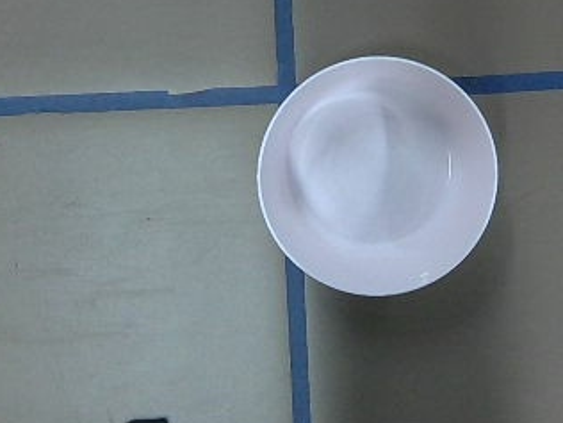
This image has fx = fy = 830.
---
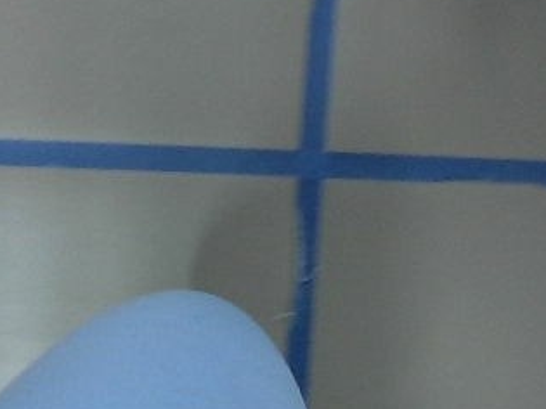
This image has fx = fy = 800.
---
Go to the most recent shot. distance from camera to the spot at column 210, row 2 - 30.0 centimeters
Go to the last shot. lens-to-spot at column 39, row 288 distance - 30.2 centimeters
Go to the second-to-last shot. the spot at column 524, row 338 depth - 46.5 centimeters
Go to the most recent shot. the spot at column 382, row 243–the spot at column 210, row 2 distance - 11.0 centimeters
